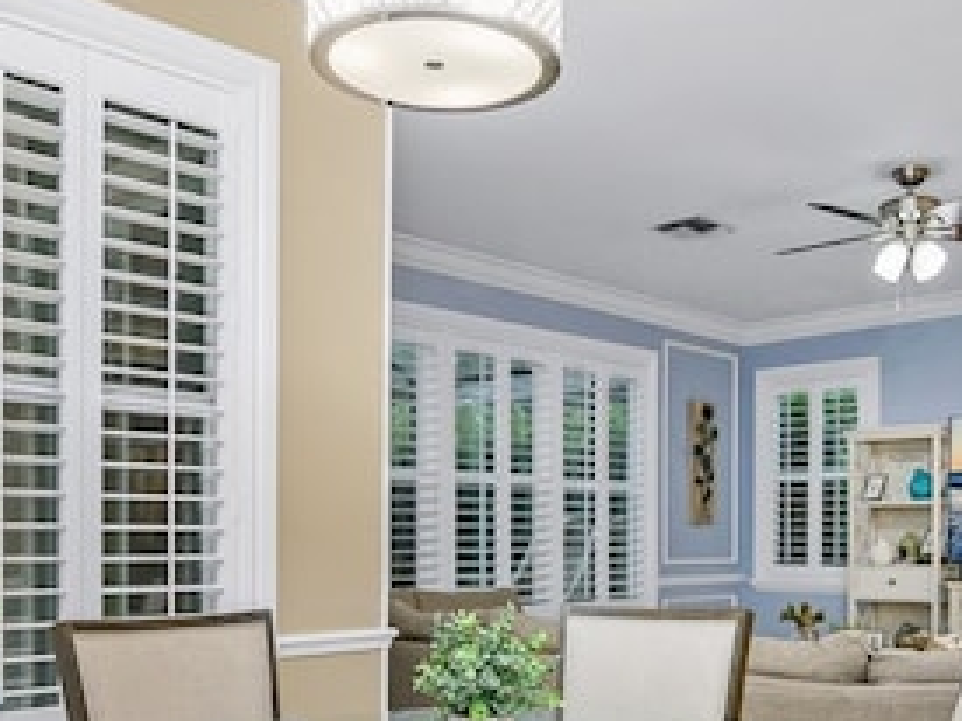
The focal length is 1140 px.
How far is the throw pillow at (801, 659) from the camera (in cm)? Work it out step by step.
Opposite edges: (749, 655), (869, 661)
Physical span ≈ 35.8 cm
Span in pixels = √((869 - 749)² + (661 - 655)²) = 120 px
Depth = focal length · physical span / span in pixels = 1140 · 35.8 / 120 = 340.1 cm
